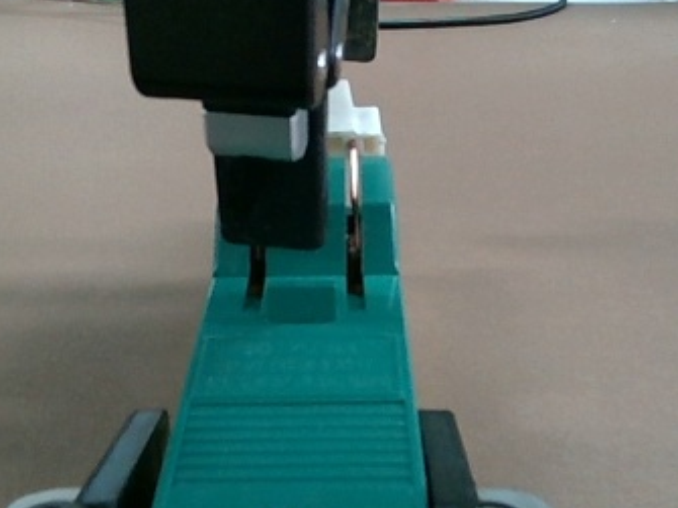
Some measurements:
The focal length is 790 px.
Is the point at column 37, row 148 at a shallower depth than the point at column 438, row 436? Return a boolean. false
Determine whether the point at column 460, row 134 or the point at column 438, row 438 is closer to the camera. the point at column 438, row 438
Please report the distance between the lens and the point at column 140, row 241. approx. 10.3 in
What is the Euclidean distance between the point at column 460, row 134 and the point at column 438, row 436? approx. 8.6 in
What's the z-distance of the point at column 185, row 428 from the camera? approx. 5.5 in
Quick one: depth of the point at column 183, row 474? approx. 5.1 in
Please give distance of the point at column 140, row 241 from the point at column 37, row 148. approx. 4.1 in
